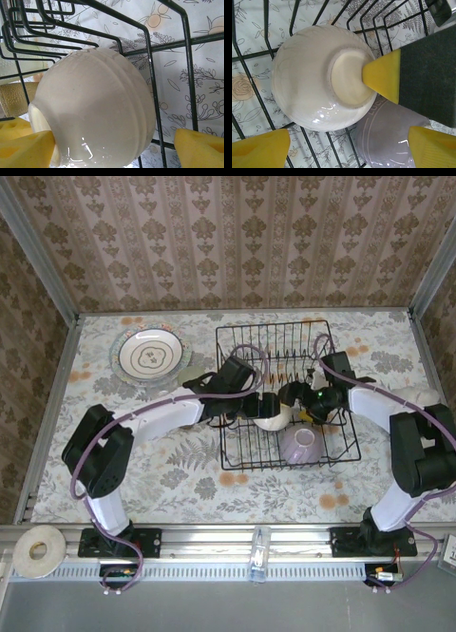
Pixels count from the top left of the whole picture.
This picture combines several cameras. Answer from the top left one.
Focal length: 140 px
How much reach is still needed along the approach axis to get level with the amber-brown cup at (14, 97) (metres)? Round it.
0.16 m.
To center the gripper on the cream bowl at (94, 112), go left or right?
Left.
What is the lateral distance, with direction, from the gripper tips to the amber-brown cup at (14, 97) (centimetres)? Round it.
Left by 19 cm.
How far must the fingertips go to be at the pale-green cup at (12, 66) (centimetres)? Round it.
24 cm.
